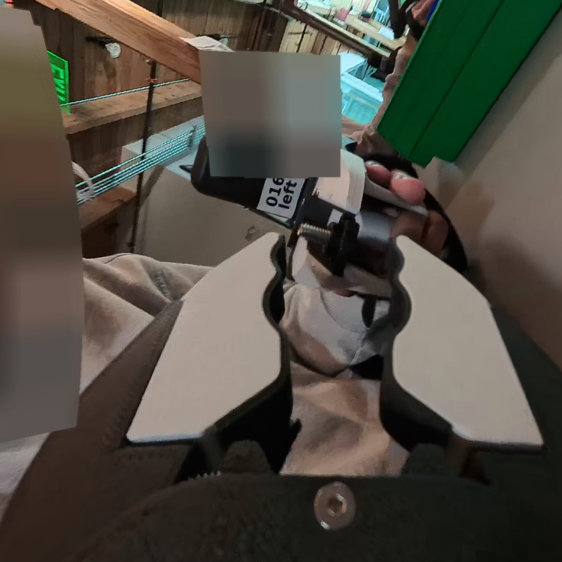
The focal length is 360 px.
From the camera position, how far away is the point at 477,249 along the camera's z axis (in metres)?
0.24

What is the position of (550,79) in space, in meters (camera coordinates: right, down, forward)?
(0.210, -0.158, 0.236)

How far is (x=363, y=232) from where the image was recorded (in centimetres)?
22.1

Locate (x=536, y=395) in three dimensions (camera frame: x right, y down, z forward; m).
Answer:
(0.052, 0.023, 0.066)

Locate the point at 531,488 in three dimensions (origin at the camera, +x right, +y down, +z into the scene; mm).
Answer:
(40, 33, 53)

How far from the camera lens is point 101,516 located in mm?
60

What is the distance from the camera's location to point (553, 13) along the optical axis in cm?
27.8

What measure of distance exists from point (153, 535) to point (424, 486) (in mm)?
38

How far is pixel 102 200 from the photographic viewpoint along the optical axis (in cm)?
472.1

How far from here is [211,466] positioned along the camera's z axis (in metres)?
0.07

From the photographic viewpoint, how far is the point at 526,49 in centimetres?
30.0

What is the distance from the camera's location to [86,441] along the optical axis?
0.07m

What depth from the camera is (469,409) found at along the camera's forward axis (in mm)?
65
